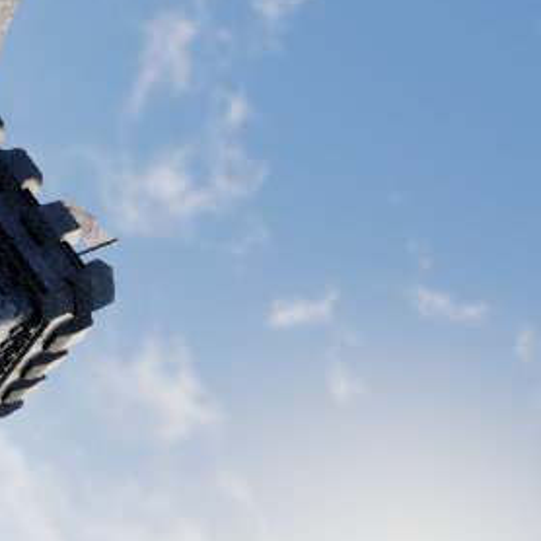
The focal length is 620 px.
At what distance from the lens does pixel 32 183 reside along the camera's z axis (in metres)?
22.8

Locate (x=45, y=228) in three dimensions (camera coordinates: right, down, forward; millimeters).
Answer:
(-8263, -1408, 21627)

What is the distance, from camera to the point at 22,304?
20.2 m

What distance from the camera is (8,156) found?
2226 centimetres

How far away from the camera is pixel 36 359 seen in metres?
24.2

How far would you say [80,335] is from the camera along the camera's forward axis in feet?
78.5

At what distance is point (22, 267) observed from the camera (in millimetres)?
20631

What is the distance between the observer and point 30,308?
67.0 ft

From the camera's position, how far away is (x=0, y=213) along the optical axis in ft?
69.6

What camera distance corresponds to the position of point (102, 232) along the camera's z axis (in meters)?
27.4

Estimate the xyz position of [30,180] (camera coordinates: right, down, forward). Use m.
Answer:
(-9.11, -3.23, 22.47)
